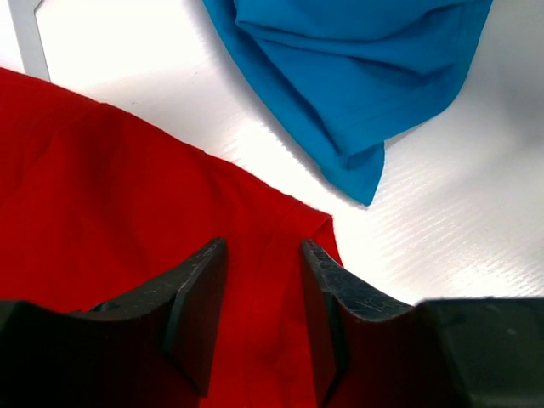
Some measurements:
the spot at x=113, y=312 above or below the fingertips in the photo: below
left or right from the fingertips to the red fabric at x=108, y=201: left
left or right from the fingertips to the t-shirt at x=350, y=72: right
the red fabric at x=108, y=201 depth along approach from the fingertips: 2.3 centimetres
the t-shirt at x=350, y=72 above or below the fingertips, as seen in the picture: above
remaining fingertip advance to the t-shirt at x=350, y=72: 7.2 centimetres
